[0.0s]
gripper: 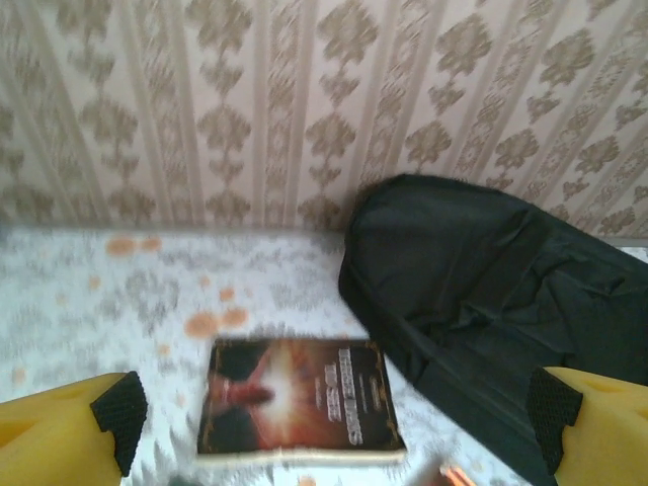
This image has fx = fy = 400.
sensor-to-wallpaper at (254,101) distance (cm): 49.2
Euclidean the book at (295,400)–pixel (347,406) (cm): 5.8
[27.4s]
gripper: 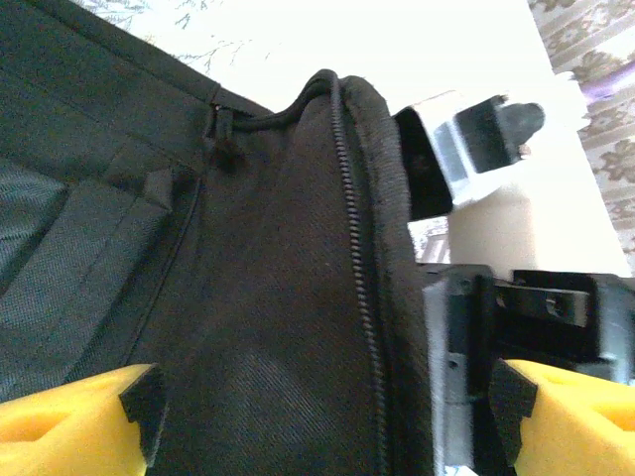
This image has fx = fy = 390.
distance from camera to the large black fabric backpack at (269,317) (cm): 11.4
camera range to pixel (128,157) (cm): 22.5
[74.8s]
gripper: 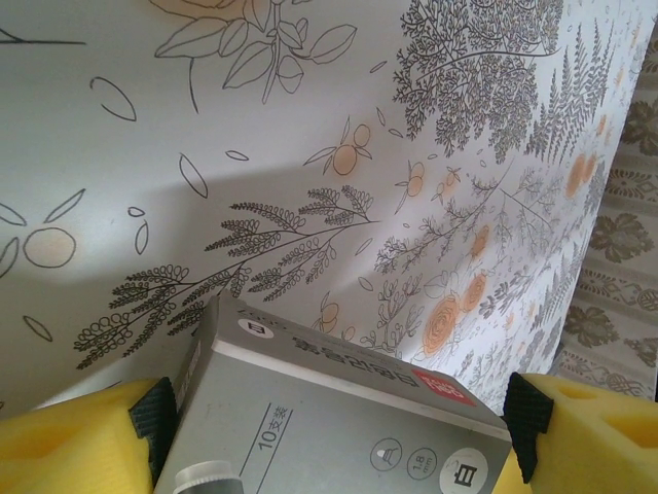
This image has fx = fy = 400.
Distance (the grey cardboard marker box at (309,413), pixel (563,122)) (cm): 29.2
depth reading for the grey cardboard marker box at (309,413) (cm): 9.2
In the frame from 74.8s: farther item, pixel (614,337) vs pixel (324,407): pixel (614,337)
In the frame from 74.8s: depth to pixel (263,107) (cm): 11.0
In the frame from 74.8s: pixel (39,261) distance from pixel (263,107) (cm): 6.5
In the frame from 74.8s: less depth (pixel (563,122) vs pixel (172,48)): pixel (172,48)
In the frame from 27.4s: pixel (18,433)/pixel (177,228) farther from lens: pixel (177,228)
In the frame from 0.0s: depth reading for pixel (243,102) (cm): 49.2
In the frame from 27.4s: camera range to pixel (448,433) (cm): 11.7
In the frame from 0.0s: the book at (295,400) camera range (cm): 43.0
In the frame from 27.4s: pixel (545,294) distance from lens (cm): 11.5
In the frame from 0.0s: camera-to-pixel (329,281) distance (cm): 56.9
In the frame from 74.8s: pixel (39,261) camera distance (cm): 8.3
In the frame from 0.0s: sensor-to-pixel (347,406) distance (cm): 43.4
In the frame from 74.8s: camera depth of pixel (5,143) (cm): 7.3
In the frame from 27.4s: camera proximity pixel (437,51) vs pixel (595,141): pixel (437,51)
